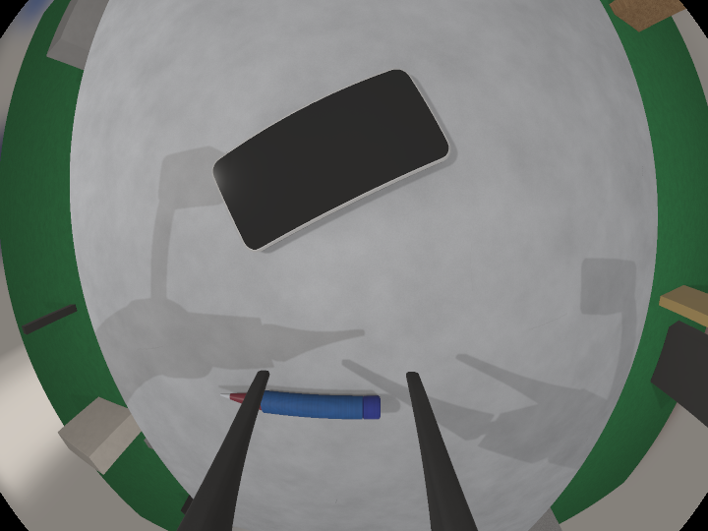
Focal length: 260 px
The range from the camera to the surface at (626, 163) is 0.14 metres.
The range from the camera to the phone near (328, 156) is 0.14 metres.
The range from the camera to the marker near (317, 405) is 0.17 metres.
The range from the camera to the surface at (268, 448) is 0.20 metres.
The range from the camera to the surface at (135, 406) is 0.21 metres.
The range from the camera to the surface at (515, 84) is 0.13 metres.
